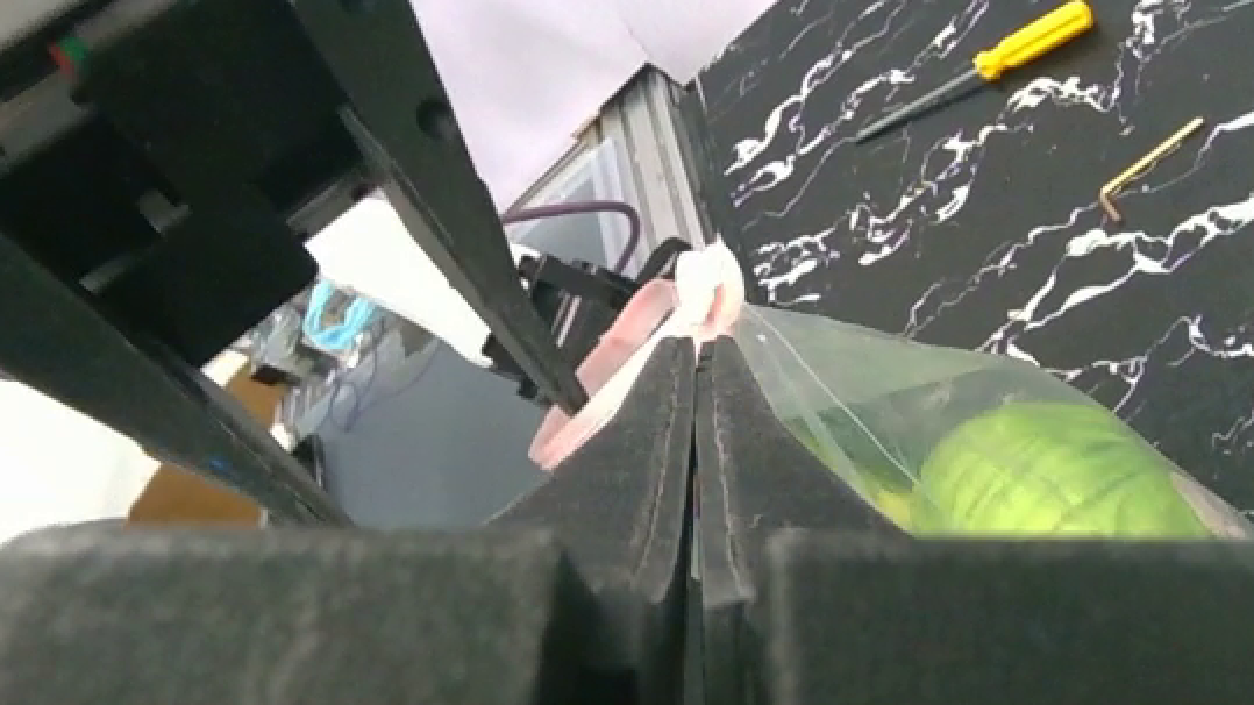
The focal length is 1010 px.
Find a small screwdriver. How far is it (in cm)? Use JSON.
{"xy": [1059, 26], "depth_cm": 55.5}
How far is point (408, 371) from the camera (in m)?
0.922
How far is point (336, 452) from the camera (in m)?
0.946
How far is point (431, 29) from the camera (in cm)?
79.8
